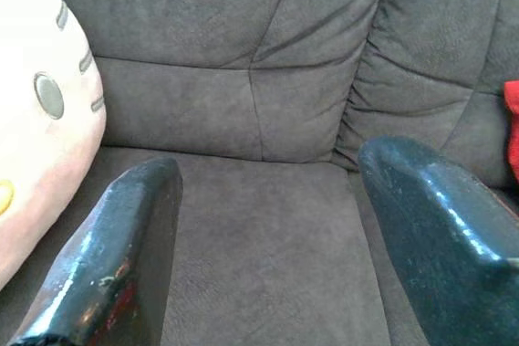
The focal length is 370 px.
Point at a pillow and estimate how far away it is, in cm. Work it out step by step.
Location: (512, 87)
Edge pixels: (511, 81), (511, 168)
Span in pixels = 168 - 81 = 87 px
True span ≈ 11.0 cm
Distance from the camera = focal length * true span / span in pixels = 370 * 11.0 / 87 = 46.8 cm
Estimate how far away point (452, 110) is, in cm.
47.2
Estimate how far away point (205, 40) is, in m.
0.433
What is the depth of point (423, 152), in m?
0.077
